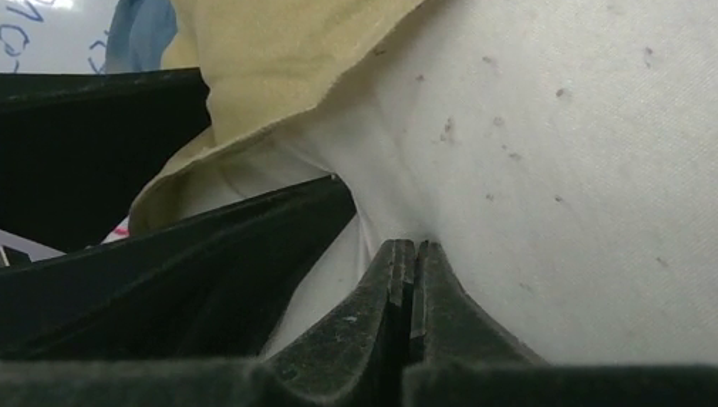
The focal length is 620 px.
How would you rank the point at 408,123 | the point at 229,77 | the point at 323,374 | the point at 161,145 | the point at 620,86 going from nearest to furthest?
the point at 323,374, the point at 620,86, the point at 408,123, the point at 229,77, the point at 161,145

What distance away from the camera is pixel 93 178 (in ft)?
0.58

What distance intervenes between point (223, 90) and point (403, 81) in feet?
0.18

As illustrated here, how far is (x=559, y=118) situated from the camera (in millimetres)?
106

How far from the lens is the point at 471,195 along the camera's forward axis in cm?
12.2

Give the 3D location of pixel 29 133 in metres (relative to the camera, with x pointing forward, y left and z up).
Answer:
(0.161, 0.080, 0.017)

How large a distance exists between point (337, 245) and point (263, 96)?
0.04 m

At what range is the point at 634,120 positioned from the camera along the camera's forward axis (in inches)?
3.81

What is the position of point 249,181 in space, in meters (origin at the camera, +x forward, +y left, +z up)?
(0.169, 0.028, 0.006)

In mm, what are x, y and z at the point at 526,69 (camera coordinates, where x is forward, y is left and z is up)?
(110, -31, 25)

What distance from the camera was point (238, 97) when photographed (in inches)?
6.22

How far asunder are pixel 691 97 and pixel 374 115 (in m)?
0.07

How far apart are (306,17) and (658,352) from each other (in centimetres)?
9.8

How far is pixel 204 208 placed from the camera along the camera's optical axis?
0.18 metres

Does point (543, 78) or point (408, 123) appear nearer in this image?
point (543, 78)

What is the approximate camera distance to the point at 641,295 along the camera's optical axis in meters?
0.10

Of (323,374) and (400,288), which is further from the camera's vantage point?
(400,288)

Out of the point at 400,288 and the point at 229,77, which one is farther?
the point at 229,77

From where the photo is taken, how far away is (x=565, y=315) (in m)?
0.11

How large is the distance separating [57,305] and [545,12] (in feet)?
0.33

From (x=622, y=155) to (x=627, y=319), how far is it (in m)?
0.03

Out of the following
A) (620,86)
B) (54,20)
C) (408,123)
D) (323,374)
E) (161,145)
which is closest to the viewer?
(323,374)

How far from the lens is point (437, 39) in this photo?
0.405 ft
